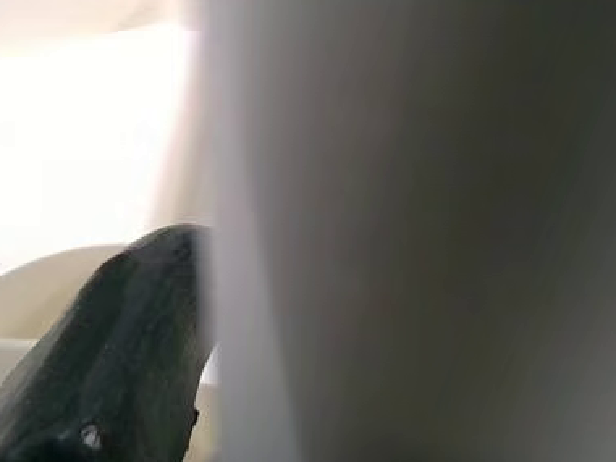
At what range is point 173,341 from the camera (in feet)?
0.249

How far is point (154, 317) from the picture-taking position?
2.82 inches

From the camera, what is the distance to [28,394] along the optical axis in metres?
0.068

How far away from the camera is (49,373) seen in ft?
0.226

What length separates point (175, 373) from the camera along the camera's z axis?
7.8 cm

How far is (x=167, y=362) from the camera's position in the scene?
7.5cm

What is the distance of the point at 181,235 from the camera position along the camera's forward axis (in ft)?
0.283

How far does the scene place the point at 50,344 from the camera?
0.076m

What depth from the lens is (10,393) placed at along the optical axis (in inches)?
2.80
